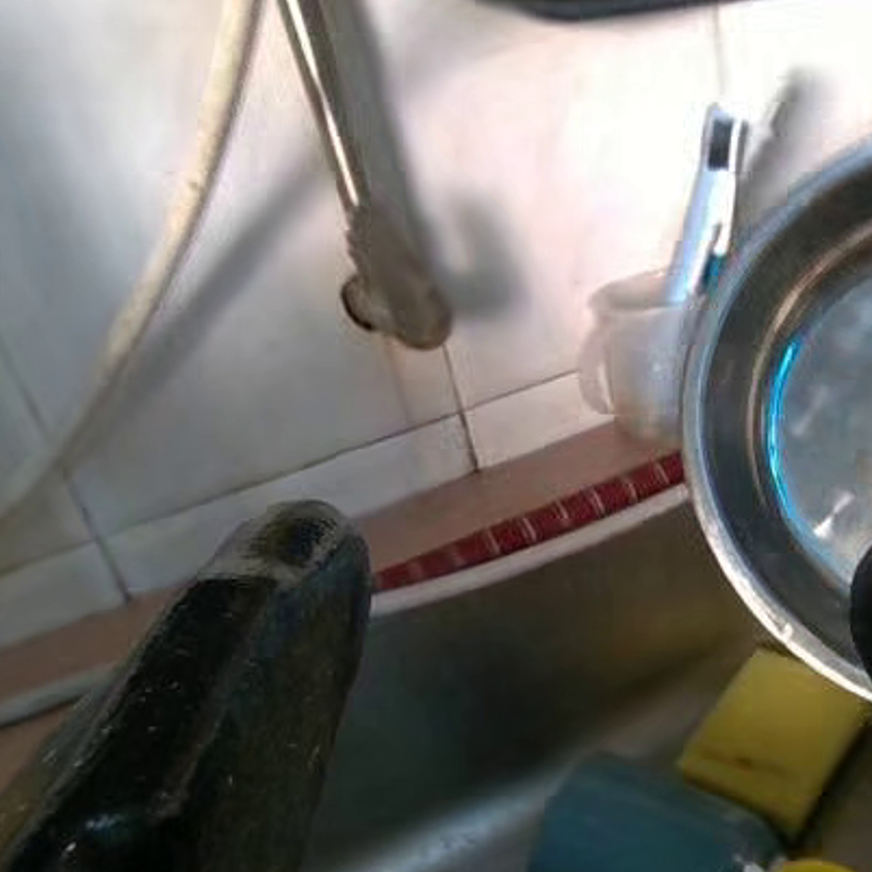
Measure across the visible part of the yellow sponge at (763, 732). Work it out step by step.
Real span ≈ 6.7 cm
Opposite edges: (716, 703), (832, 775)
Span in the image = sqrt((832 - 716)^2 + (775 - 703)^2) = 137 px
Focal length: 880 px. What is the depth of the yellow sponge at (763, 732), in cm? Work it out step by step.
Distance from the camera = focal length * real span / span in the image = 880 * 6.7 / 137 = 43.0 cm
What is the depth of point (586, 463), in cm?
47.2
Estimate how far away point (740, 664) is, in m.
0.488
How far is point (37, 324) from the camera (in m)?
0.370
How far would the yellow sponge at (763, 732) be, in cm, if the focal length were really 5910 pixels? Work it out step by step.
Distance from the camera = focal length * real span / span in the image = 5910 * 6.7 / 137 = 289.0 cm
